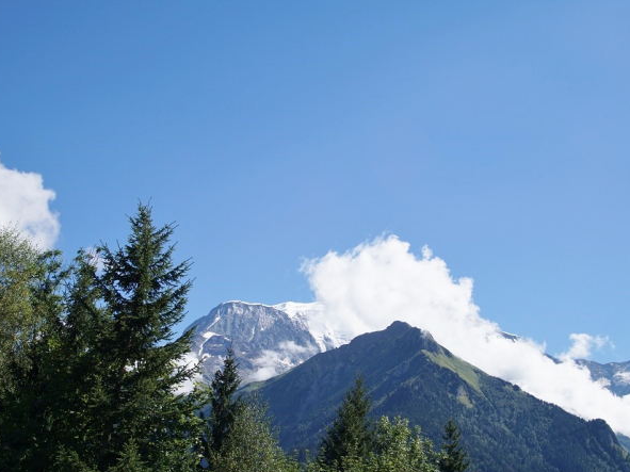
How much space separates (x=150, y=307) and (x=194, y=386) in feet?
14.1

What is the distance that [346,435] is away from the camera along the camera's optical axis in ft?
156

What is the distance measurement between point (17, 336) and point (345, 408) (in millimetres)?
29428

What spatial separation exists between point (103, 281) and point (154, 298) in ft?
7.92

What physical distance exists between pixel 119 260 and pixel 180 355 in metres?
5.35

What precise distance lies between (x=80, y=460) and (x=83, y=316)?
29.8 ft

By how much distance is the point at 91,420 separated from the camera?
2258 cm

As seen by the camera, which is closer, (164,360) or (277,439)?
(164,360)

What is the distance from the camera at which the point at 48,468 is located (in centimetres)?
2205

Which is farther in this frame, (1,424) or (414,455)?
(414,455)

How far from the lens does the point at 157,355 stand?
23327 millimetres

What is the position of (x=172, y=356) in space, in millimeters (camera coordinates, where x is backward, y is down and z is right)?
(-23537, 5508, -6530)

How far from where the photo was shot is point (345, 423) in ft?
159

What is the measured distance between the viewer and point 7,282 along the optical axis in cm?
4278

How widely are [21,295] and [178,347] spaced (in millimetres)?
25433

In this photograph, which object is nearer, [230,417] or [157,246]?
[157,246]

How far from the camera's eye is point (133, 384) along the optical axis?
75.0 ft

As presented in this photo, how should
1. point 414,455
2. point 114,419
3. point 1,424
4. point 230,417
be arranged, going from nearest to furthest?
point 114,419, point 1,424, point 414,455, point 230,417

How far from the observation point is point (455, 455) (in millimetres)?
49512

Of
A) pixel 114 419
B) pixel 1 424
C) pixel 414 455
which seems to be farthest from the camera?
pixel 414 455

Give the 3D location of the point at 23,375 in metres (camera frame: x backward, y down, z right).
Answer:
(-28.78, 7.77, -16.20)

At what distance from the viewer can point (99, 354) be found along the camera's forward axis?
22974 mm

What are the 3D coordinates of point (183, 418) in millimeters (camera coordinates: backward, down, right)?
(-23282, 8241, -5926)
